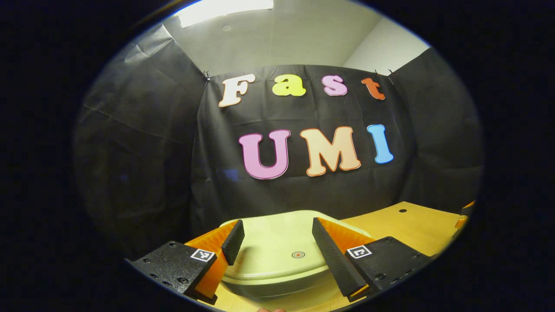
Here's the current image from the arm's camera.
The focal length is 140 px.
1. What distance is the spot at 376,103 from the camera at?
[A] 721 mm
[B] 2227 mm
[C] 1268 mm
[D] 3913 mm
[A]
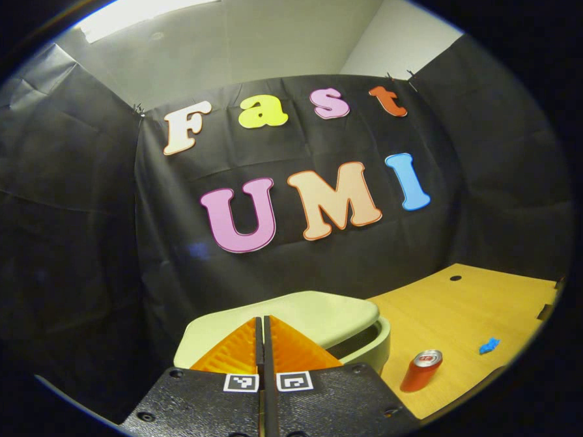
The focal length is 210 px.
2. What distance is the spot at 182,264 from the camera at?
[A] 677 mm
[B] 1131 mm
[A]
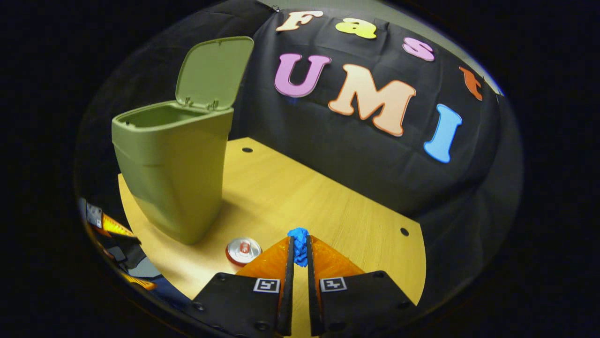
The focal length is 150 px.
3. What distance is the spot at 278,114 from the camera at?
[A] 1359 mm
[B] 748 mm
[B]
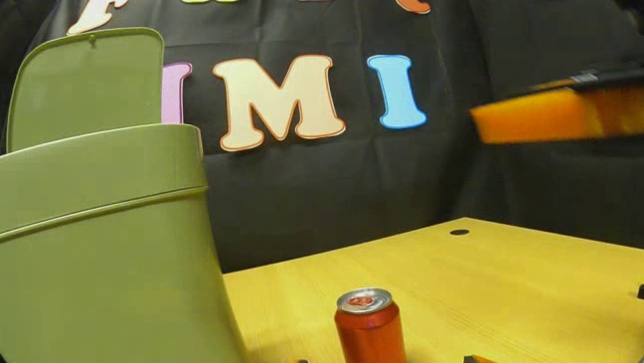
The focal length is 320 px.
4. What distance is the spot at 218,96 from the camera at?
[A] 1053 mm
[B] 746 mm
[B]
